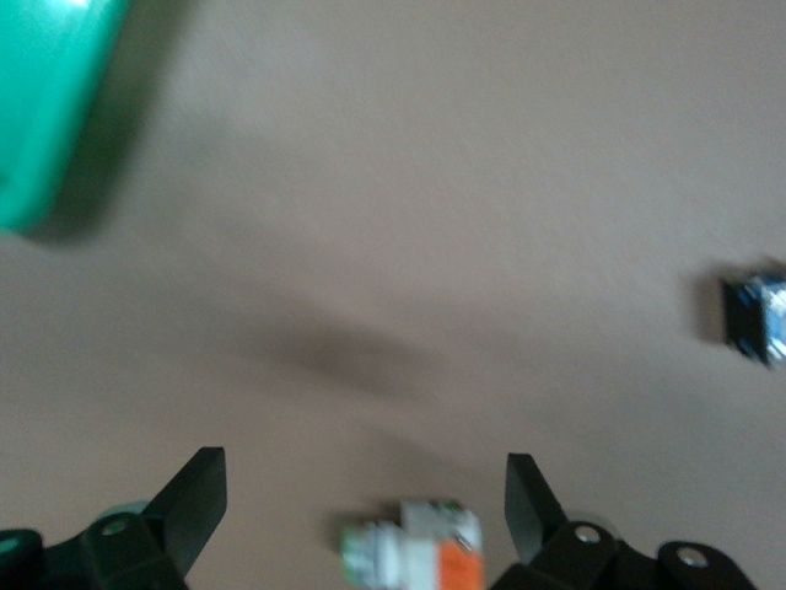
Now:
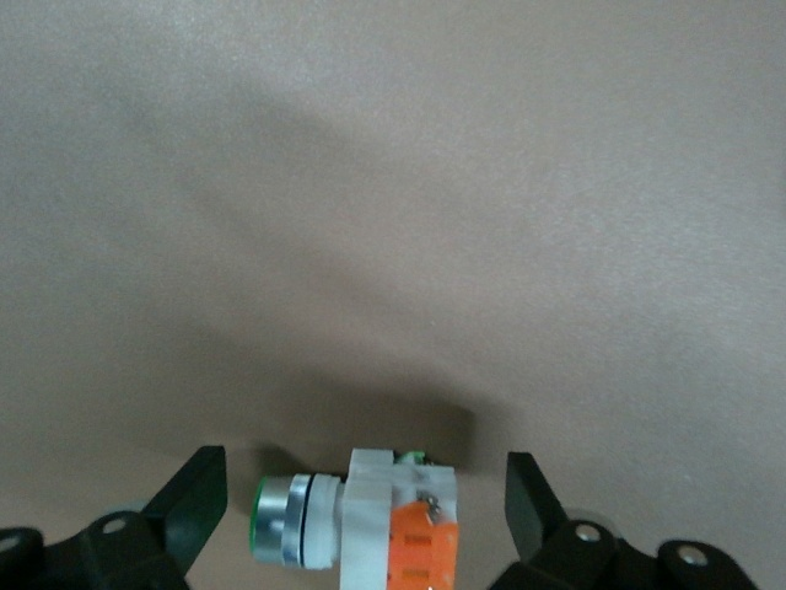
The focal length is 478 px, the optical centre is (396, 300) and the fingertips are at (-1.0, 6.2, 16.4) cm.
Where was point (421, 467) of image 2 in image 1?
[451, 512]
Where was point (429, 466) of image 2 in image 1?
[456, 511]
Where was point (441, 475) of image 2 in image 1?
[465, 516]
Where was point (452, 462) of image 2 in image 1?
[471, 504]
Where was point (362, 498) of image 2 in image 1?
[413, 537]
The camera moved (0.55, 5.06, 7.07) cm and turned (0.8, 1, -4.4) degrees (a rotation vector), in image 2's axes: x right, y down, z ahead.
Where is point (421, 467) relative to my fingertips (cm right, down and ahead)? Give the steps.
In image 1: (451, 512)
Lens distortion: small
With the camera's turn undone = (451, 512) rotated by (-0.8, -1, 4.4) degrees = (426, 523)
Parallax in y = 523 - 467 = 56 px
Pixels from centre = 523 - 300 = 223 px
Depth = (focal length * move down - pixels from centre * move ahead) / parallax = (478 * 5.06 - 223 * 7.07) / 56 = (2418.68 - 1576.61) / 56 = 842.07 / 56 = 15.0 cm
Right of the camera = (x - centre x) * depth / focal length = (421 - 396) * 15.0 / 478 = 0.8 cm
Down from the camera = (y - centre y) * depth / focal length = (467 - 300) * 15.0 / 478 = 5.2 cm
From the fingertips = (right, down, depth) - fingertips = (0.8, 5.2, 15.0) - (-1.0, 6.2, 16.4) = (1.8, -1.0, -1.4) cm
Would the fingertips close on that exact spot? maybe
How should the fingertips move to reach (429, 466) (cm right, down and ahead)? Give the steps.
In image 1: (456, 511)
Lens distortion: small
With the camera's turn undone = (456, 511) rotated by (-0.8, -1, 4.4) degrees = (431, 522)
Parallax in y = 522 - 466 = 56 px
Pixels from centre = 522 - 300 = 222 px
Depth = (focal length * move down - pixels from centre * move ahead) / parallax = (478 * 5.06 - 222 * 7.07) / 56 = (2418.68 - 1569.54) / 56 = 849.14 / 56 = 15.2 cm
Right of the camera = (x - centre x) * depth / focal length = (429 - 396) * 15.2 / 478 = 1.0 cm
Down from the camera = (y - centre y) * depth / focal length = (466 - 300) * 15.2 / 478 = 5.3 cm
From the fingertips = (right, down, depth) - fingertips = (1.0, 5.3, 15.2) - (-1.0, 6.2, 16.4) = (2.0, -0.9, -1.2) cm
Would the fingertips close on that exact spot? maybe
